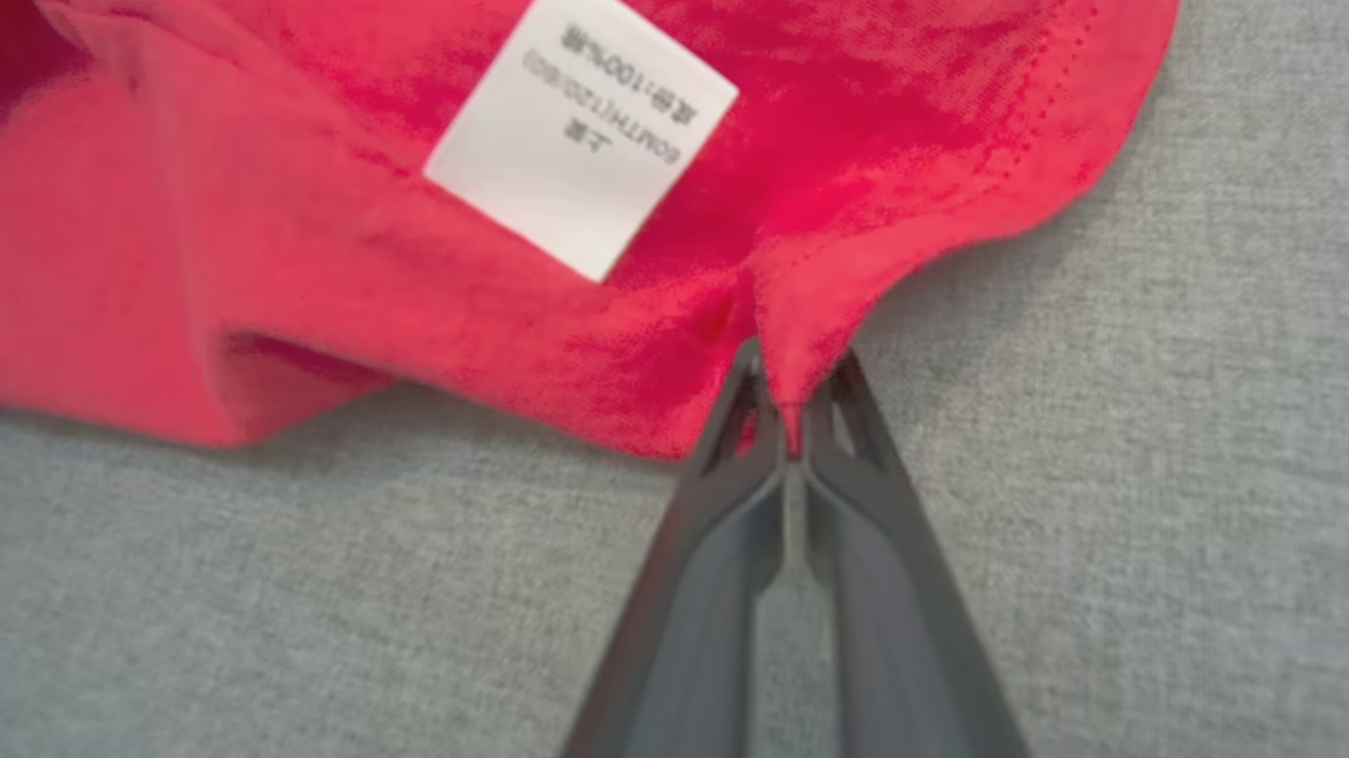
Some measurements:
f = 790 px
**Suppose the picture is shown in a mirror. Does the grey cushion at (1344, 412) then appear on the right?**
no

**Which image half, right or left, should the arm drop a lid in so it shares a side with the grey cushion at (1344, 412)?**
right

